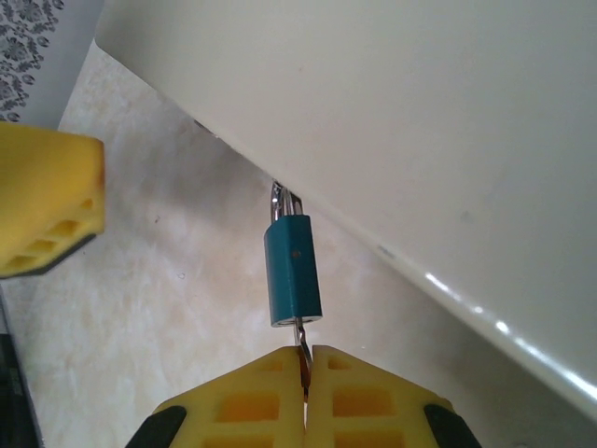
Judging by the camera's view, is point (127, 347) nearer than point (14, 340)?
Yes

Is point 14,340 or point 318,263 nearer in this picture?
point 318,263

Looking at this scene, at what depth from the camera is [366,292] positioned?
0.134 meters

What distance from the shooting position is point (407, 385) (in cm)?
7.1

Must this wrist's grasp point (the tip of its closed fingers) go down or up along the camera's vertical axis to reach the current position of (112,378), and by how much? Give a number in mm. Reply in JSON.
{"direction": "down", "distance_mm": 63}

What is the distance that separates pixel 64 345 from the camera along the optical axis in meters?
0.302

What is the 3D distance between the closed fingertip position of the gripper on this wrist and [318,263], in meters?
0.062

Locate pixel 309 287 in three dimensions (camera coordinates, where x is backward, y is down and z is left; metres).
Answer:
(-0.083, 0.014, -0.002)

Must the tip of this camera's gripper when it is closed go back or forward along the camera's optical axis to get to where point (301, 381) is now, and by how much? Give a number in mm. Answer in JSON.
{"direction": "back", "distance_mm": 20}

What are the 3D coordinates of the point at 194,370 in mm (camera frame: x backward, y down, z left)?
(-186, 72, 53)

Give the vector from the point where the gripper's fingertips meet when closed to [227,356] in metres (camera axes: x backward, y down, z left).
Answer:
(-0.079, 0.025, 0.034)

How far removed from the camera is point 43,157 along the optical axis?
0.387 feet

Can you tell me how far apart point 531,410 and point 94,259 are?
0.315m

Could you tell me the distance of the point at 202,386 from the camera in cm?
7.1

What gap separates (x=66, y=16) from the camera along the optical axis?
542mm

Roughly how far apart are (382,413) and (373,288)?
0.066 metres

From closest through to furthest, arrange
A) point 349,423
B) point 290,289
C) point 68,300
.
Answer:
point 349,423
point 290,289
point 68,300

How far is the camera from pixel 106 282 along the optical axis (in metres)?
0.280

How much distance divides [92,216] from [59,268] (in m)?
0.292

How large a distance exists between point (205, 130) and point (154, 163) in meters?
0.064

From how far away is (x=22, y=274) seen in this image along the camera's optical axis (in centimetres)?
13.5

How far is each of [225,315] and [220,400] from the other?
0.381ft

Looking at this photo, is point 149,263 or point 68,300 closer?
point 149,263

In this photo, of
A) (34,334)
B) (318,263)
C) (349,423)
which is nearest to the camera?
(349,423)

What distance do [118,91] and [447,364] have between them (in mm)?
401

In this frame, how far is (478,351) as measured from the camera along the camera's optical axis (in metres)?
0.105

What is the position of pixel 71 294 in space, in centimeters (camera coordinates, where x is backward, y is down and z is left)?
(-32.1, 5.9, 20.1)
